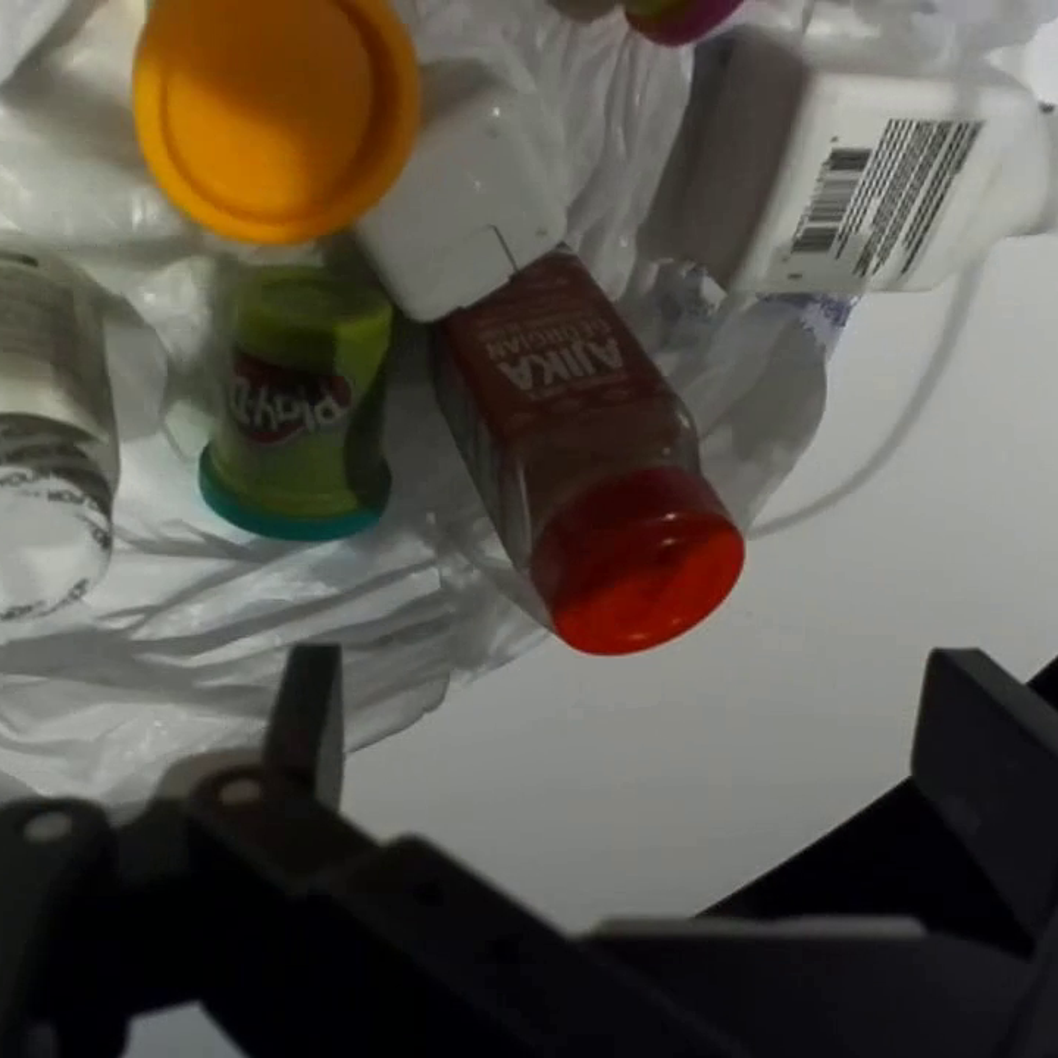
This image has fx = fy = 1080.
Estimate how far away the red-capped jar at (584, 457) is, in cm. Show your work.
Real size ≈ 9.3 cm
Edges: (501, 290), (675, 637)
Size in the image = √((675 - 501)² + (637 - 290)²) = 388 px
Distance = focal length · real size / size in the image = 1080 · 9.3 / 388 = 25.9 cm
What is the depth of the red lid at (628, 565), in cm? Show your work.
Real size ≈ 4.1 cm
Edges: (549, 605), (727, 516)
Size in the image = √((727 - 549)² + (605 - 516)²) = 199 px
Distance = focal length · real size / size in the image = 1080 · 4.1 / 199 = 22.3 cm
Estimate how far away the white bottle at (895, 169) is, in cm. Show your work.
Real size ≈ 5.5 cm
Edges: (876, 289), (912, 70)
Size in the image = √((912 - 876)² + (289 - 70)²) = 222 px
Distance = focal length · real size / size in the image = 1080 · 5.5 / 222 = 26.8 cm
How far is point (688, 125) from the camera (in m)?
0.274
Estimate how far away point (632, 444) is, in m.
0.231
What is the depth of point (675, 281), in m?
0.298
